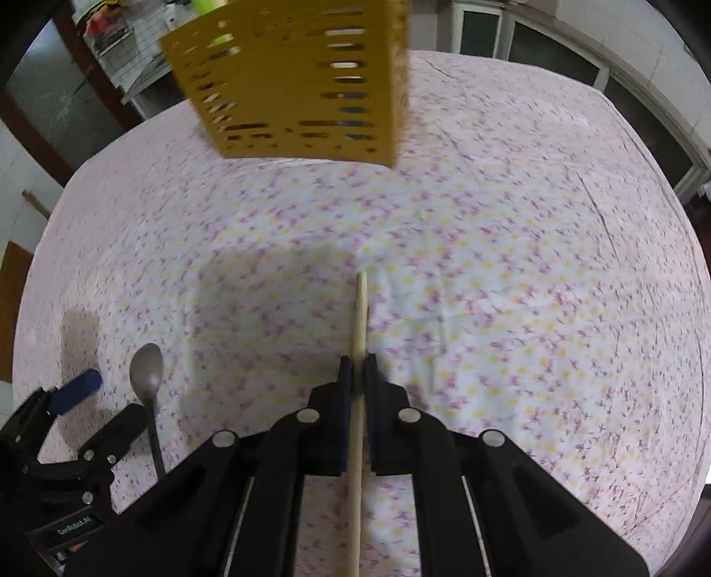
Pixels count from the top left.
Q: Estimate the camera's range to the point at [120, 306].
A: 6.2 inches
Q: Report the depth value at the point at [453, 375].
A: 4.7 inches
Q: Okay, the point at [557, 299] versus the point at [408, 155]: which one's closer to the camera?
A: the point at [557, 299]
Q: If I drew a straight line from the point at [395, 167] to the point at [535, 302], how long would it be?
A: 4.7 inches
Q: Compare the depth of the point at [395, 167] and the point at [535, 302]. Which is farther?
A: the point at [395, 167]
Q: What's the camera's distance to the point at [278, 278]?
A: 5.8 inches
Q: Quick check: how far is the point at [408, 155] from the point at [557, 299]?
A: 5.2 inches
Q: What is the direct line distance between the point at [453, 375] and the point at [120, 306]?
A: 9.4 inches
